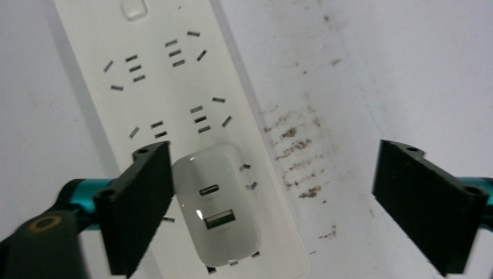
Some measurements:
[request] Hey, how wide's the charger (centimeters)?
[reply] ~3.7 centimeters
[request] Check the length of the charger. [centimeters]
[reply] ~6.1 centimeters
